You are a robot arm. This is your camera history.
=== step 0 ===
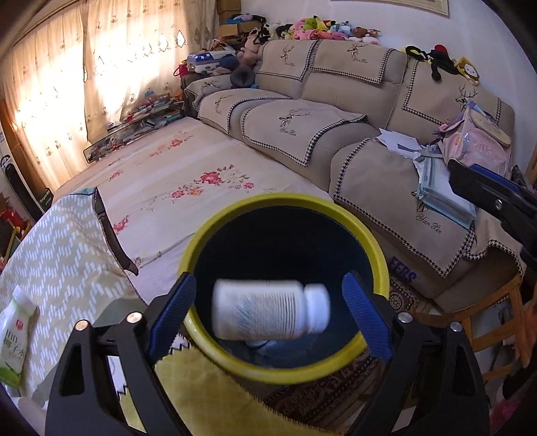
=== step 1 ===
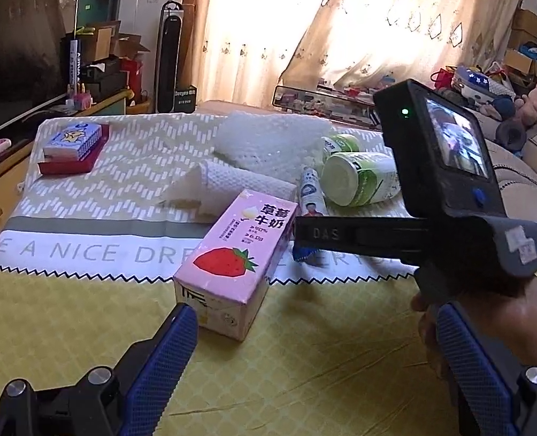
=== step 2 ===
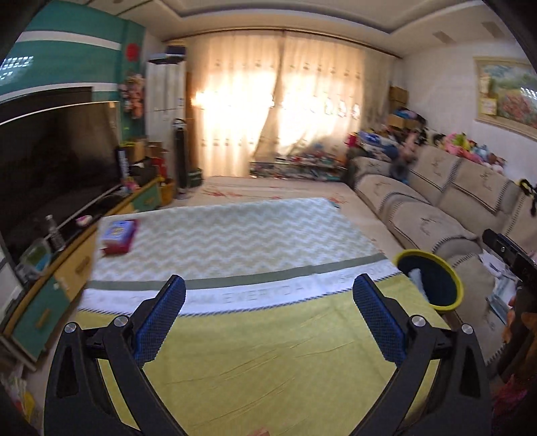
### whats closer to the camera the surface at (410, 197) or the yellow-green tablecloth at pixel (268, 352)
The yellow-green tablecloth at pixel (268, 352)

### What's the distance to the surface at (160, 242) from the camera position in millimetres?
394 millimeters

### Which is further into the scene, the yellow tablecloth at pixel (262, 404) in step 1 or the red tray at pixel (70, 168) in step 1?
The red tray

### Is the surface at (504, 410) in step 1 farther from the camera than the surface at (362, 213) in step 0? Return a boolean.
False

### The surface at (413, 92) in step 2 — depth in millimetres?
1916 millimeters

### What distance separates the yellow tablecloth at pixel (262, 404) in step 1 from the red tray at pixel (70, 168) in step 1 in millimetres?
321 millimeters

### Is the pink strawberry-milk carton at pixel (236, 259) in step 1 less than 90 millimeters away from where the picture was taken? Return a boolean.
False

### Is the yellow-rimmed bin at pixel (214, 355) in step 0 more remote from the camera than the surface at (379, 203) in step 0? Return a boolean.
False

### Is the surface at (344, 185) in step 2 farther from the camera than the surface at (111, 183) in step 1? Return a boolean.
True

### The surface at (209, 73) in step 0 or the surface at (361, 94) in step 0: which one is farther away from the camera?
The surface at (209, 73) in step 0

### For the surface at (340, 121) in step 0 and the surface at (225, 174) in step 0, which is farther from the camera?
The surface at (225, 174) in step 0

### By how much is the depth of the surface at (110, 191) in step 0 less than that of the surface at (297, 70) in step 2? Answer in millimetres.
1071 millimeters

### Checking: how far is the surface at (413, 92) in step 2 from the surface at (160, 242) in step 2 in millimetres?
3330 millimeters

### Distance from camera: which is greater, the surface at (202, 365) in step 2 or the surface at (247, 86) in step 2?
The surface at (247, 86) in step 2

